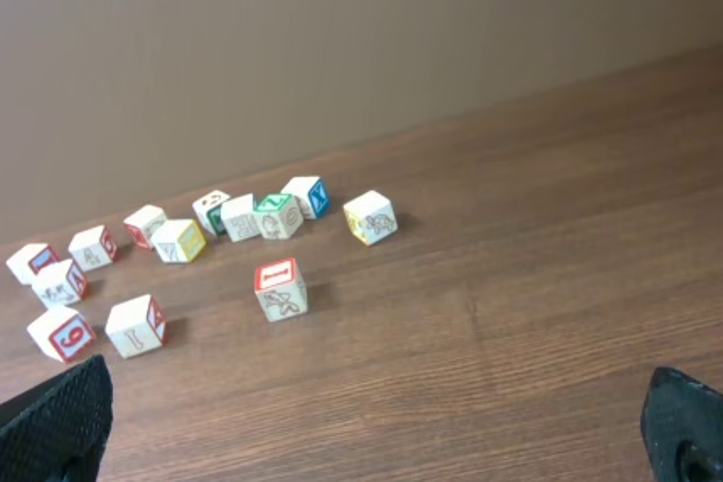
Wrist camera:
Query: What's the depth to the baseball cube @ (135, 327)?
[A] 15.5 in
[B] 8.1 in
[C] 29.7 in
Result: A
Query: Determine if the blue-marked cube @ (304, 187) is positioned left of the end effector.
[A] No
[B] Yes
Result: B
Query: How far does the TCP still need to travel forward to reach the level of the blue-marked cube @ (304, 187)?
[A] 15.4 in
[B] 23.1 in
[C] 34.6 in
Result: A
Query: left or right to line up w/ the baseball cube @ (135, 327)?
[A] left
[B] right
Result: A
